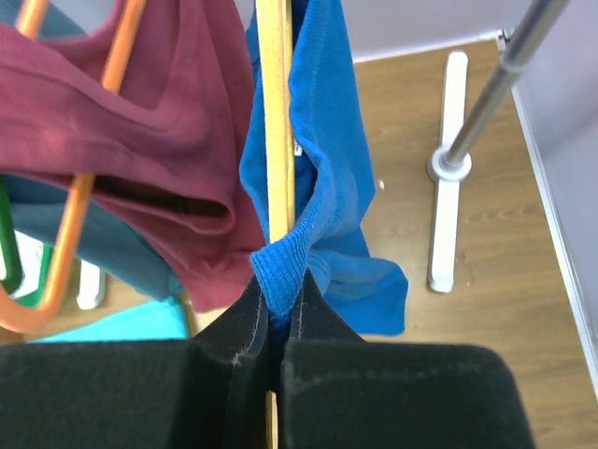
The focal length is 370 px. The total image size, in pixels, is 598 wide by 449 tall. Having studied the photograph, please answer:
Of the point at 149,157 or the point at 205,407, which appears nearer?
the point at 205,407

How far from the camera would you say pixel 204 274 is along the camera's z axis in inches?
20.29

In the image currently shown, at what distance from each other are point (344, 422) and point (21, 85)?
0.693 ft

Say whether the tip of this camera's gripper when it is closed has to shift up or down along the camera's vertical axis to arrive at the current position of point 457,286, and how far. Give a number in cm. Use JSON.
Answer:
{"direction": "down", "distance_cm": 6.6}

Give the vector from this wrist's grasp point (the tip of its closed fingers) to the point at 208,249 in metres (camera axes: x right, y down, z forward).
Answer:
(-0.122, 0.012, 0.358)

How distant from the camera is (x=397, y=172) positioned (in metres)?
0.569

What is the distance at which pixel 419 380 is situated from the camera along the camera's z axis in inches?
1.25

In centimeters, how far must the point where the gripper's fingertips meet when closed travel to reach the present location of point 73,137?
13.6

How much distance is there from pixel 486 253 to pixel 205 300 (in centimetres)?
41.7

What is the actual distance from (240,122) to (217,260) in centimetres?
20.7

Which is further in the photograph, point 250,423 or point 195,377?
point 250,423

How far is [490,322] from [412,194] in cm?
21.2

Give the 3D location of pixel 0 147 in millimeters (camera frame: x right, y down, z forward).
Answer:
(-141, -37, 170)

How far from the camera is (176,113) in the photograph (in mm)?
306

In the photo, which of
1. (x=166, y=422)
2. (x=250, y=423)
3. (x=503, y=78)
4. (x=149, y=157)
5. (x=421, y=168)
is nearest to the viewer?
(x=166, y=422)

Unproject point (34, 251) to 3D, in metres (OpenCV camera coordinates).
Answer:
(-0.440, 0.041, 0.597)

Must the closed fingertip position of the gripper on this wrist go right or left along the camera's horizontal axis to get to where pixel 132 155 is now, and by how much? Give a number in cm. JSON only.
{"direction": "left", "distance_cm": 10.6}

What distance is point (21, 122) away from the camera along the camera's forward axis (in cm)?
17.3

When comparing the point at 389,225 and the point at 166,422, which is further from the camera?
the point at 389,225

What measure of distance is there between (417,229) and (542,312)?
0.202m

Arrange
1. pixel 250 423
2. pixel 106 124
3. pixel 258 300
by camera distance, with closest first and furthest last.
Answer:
pixel 250 423 → pixel 258 300 → pixel 106 124

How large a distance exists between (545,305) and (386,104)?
0.379 m

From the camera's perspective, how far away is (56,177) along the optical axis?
0.203 metres

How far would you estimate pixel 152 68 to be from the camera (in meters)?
0.282

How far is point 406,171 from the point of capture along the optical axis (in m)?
0.568

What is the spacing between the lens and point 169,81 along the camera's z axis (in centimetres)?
30.2

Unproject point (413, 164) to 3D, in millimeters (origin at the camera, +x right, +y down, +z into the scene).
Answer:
(174, -97, 570)
